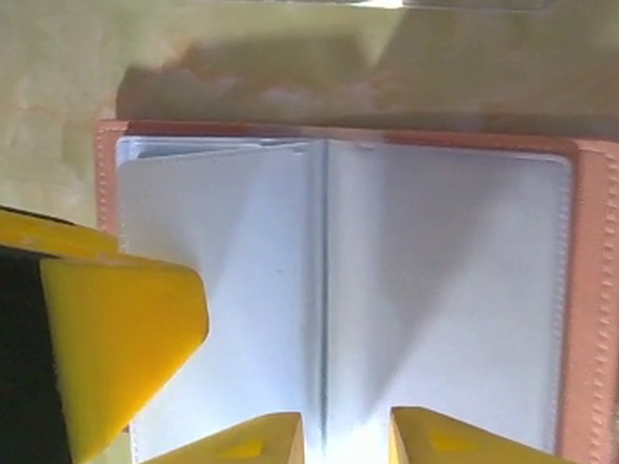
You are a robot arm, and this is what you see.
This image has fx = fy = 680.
point (357, 9) or point (430, 435) nearer to camera
Answer:
Point (430, 435)
Checking: how far is the tan leather folding card holder at (599, 282) from my camera right now? Answer in centimetres.
Answer:
Approx. 15.8cm
what is distance between the tan leather folding card holder at (599, 282) and point (430, 435)
Answer in centimetres.
Answer:
Approx. 9.3cm
Which has the larger distance to the camera, point (160, 308) or point (458, 332)?
Answer:
Point (458, 332)
camera to point (160, 254) distance pls
Answer in centimetres.
Answer:
Approx. 20.2cm
